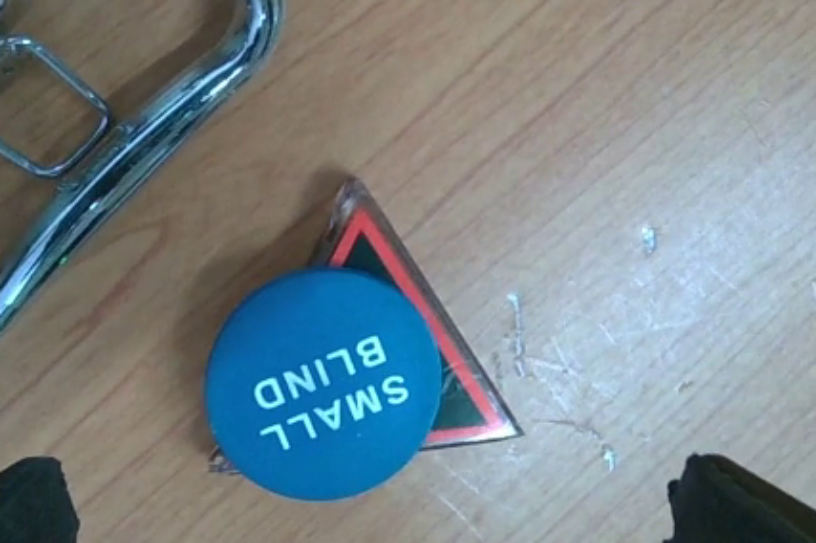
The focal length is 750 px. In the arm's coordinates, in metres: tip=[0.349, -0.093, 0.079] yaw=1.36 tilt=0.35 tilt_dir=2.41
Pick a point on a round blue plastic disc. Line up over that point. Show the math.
Round blue plastic disc: at (323, 366)
Going straight down, the gripper lands at: (318, 370)
Offset right in the picture ≈ 0.002 m
Offset up in the picture ≈ 0.000 m
Picture right, in the arm's axes = (cos(yaw), sin(yaw)) = (cos(1.36), sin(1.36)) = (0.209, 0.978)
Picture up, in the arm's axes = (-sin(yaw), cos(yaw)) = (-0.978, 0.209)
Move = offset right · picture right + offset up · picture up = 0.002 · (0.209, 0.978) + 0.000 · (-0.978, 0.209) = (0.000, 0.002) m
New position = tip + move = (0.349, -0.093) + (0.000, 0.002) = (0.349, -0.091) m
Length of the move = √(0.000² + 0.002²) = 0.002 m
Lined up before moving (within 0.02 m)? 0.002 < 0.02, so yes
